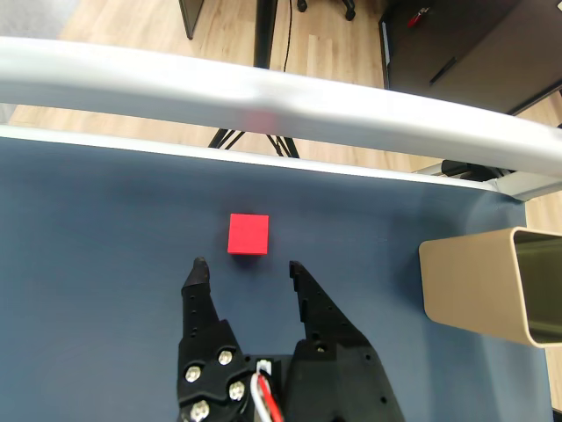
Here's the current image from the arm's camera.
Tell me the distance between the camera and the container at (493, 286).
5.9 inches

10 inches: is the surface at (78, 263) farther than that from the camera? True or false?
false

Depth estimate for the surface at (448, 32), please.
36.3 inches

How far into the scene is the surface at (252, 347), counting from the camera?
7.2 inches

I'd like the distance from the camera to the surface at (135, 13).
49.0 inches

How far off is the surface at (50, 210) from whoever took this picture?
7.5 inches

